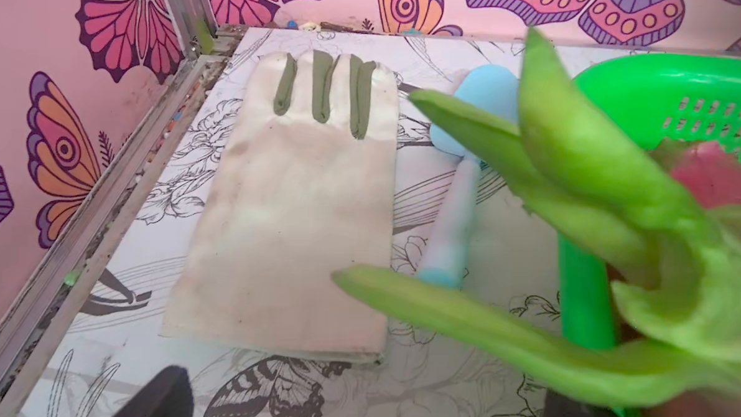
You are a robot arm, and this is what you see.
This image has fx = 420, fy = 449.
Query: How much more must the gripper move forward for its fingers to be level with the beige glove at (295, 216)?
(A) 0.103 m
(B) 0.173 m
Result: B
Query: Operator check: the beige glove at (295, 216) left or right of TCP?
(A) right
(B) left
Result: B
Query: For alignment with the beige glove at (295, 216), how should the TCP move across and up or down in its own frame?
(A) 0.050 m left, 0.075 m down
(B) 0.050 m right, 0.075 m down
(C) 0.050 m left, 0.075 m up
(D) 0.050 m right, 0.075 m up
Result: A
